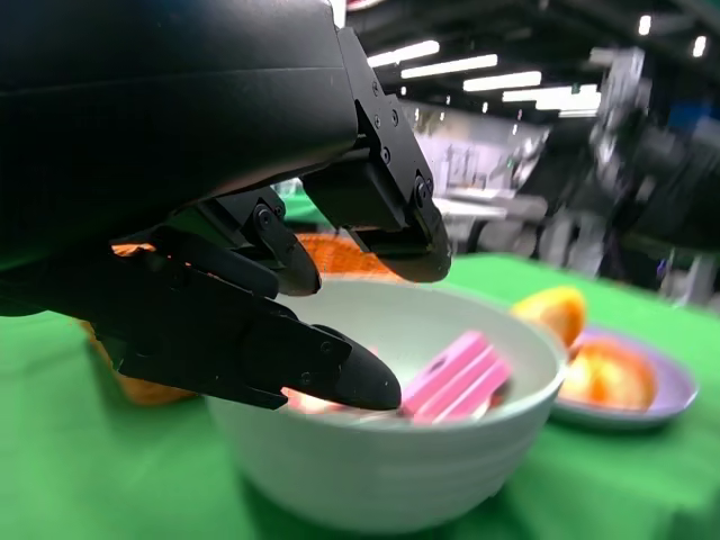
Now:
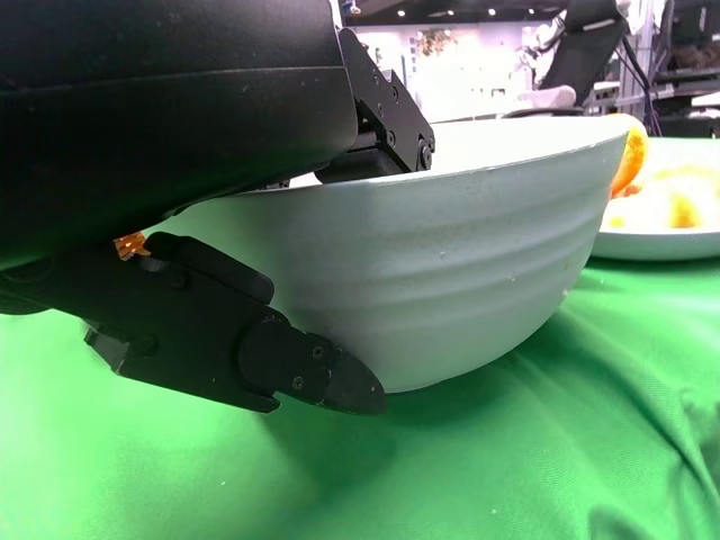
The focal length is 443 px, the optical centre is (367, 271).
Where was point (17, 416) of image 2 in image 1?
[46, 478]
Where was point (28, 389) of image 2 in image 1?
[52, 451]
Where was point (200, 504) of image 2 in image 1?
out of view
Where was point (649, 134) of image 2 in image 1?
[605, 252]
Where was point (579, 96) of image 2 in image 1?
[549, 210]
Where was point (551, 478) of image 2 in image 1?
out of view
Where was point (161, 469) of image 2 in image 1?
out of view
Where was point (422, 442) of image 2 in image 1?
out of view
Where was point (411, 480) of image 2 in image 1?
out of view
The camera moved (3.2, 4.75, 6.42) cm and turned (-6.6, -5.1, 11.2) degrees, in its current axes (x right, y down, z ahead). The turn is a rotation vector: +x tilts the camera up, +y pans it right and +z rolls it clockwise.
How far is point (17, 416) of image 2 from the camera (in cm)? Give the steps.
In image 1: (46, 478)
Lens distortion: small
Without the rotation = (46, 478) rotated by (6.6, 5.1, -11.2) degrees = (152, 458)
Shift in x = 152 − 17 = 135 px
Pixels from centre = 152 − 367 = -215 px
Depth = (focal length × move right − pixels from centre × move ahead) ÷ shift = (443 × 3.2 − (-215) × 6.42) ÷ 135 = (1417.6 − (-1380.3)) ÷ 135 = 2797.9 ÷ 135 = 20.7 cm
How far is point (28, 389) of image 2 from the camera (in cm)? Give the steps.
In image 1: (52, 451)
Lens distortion: small
Without the rotation = (52, 451) rotated by (6.6, 5.1, -11.2) degrees = (151, 435)
Shift in x = 151 − 28 = 123 px
Pixels from centre = 151 − 367 = -216 px
Depth = (focal length × move right − pixels from centre × move ahead) ÷ shift = (443 × 3.2 − (-216) × 6.42) ÷ 123 = (1417.6 − (-1386.72)) ÷ 123 = 2804.32 ÷ 123 = 22.8 cm
